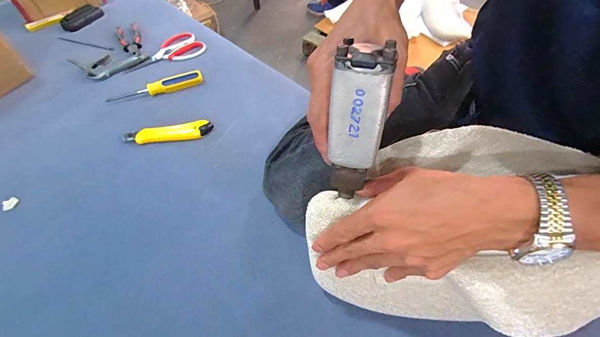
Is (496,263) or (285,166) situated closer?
(496,263)

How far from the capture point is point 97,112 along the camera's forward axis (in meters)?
0.609

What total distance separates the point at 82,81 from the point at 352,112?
714 millimetres

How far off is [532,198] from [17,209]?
68.6cm

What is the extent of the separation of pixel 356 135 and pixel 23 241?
0.549m

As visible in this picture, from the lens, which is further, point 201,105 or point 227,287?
point 201,105

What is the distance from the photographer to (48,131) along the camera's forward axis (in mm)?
576

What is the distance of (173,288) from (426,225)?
37.0 centimetres

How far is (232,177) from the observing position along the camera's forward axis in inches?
20.40

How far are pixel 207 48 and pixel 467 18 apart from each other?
1847 mm

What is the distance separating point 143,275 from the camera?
43.9cm

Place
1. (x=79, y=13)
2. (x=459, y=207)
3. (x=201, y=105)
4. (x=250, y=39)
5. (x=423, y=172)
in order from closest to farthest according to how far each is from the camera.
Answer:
(x=459, y=207)
(x=423, y=172)
(x=201, y=105)
(x=79, y=13)
(x=250, y=39)

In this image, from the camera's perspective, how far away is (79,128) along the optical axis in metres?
0.588

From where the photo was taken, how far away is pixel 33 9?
823 mm

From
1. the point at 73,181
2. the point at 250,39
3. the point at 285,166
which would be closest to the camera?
the point at 285,166

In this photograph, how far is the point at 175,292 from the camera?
42.8 centimetres

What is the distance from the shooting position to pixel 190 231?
0.470 metres

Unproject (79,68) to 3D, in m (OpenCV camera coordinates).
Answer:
(-0.512, -0.233, 0.689)

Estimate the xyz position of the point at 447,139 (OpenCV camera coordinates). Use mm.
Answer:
(150, -29, 301)

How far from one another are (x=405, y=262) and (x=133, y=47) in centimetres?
80.1

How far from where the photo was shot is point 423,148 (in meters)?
0.304

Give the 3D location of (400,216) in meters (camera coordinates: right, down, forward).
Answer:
(0.079, 0.038, 0.234)

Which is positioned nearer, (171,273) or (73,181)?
(171,273)
